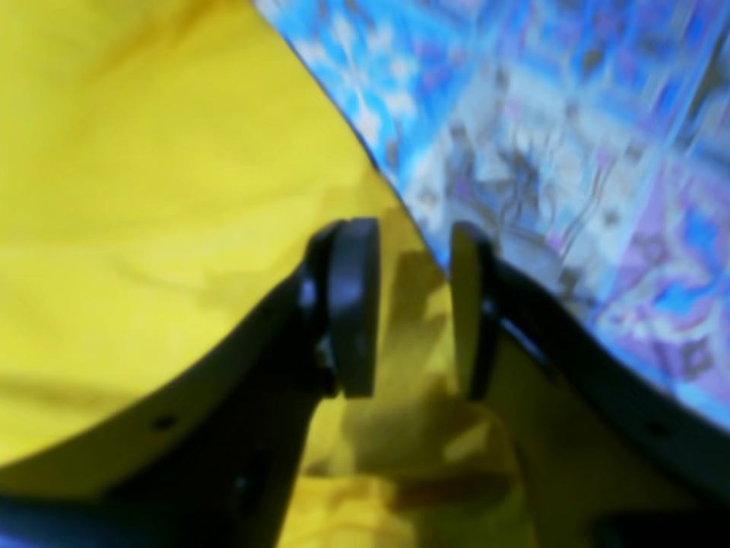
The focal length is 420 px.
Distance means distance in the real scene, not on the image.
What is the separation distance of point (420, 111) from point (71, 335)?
16.6 cm

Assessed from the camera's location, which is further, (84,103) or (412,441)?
(84,103)

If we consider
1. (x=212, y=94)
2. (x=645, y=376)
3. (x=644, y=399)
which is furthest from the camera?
(x=212, y=94)

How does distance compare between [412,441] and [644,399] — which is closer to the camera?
[644,399]

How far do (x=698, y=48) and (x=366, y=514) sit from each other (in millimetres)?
253

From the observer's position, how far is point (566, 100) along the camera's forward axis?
0.179 meters

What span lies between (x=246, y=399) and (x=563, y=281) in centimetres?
13.9

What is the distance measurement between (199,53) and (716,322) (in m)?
0.249

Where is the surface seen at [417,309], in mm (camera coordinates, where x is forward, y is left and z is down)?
(164, -22, 14)

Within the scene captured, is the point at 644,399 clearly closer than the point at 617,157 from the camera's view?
Yes

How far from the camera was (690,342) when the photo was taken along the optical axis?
0.155m

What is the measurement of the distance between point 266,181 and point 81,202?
7.4 cm

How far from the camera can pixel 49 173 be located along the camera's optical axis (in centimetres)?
18.4

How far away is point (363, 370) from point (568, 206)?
0.125 meters

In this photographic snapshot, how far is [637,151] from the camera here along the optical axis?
6.79 inches

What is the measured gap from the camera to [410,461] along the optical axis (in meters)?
0.153

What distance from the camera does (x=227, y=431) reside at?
6.3 cm

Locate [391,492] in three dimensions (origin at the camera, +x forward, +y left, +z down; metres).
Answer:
(0.151, -0.010, 0.080)

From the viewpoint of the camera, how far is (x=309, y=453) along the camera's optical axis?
156 mm

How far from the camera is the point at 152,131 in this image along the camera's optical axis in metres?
0.186

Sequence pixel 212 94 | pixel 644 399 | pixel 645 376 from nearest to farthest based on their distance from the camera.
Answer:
pixel 644 399, pixel 645 376, pixel 212 94

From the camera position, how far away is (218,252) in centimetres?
17.3

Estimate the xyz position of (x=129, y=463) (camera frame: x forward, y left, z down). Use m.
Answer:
(0.052, 0.027, 0.022)
